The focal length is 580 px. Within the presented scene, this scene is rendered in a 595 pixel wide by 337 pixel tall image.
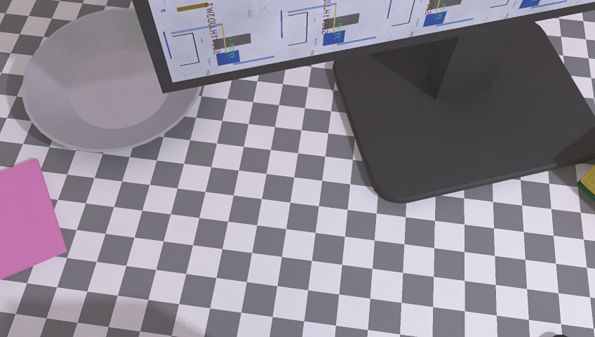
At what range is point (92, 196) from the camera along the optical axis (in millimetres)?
494

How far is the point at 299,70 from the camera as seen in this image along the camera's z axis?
561 millimetres

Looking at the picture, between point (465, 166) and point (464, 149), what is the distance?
1.6cm

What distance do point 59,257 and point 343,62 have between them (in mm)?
307

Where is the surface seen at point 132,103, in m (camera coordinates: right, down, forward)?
(-0.154, -0.060, 0.536)

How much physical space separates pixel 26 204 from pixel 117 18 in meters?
0.20

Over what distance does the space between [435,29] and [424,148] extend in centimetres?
11.9

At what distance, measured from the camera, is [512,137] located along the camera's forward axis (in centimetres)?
51.5

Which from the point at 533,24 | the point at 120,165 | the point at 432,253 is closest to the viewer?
the point at 432,253

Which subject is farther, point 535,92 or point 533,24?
point 533,24

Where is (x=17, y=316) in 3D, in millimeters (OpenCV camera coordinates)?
(-216, 115, 445)

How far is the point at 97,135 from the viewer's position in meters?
0.51

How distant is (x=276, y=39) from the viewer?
0.39 metres

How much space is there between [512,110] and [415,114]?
90mm

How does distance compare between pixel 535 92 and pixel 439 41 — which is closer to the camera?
pixel 439 41

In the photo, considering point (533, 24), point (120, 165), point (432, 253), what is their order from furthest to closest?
1. point (533, 24)
2. point (120, 165)
3. point (432, 253)

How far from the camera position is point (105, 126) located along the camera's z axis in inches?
20.61

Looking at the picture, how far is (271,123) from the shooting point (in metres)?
0.53

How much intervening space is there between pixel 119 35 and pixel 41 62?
0.08m

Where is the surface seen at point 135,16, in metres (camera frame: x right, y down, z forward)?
(-0.159, -0.149, 0.566)

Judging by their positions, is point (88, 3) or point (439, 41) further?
point (88, 3)

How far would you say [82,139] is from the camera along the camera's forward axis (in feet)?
1.65

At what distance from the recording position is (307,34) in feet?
1.30
